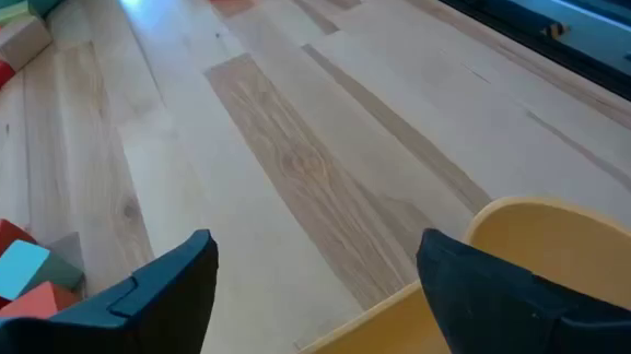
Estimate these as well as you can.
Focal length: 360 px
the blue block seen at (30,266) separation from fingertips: 17.3 centimetres
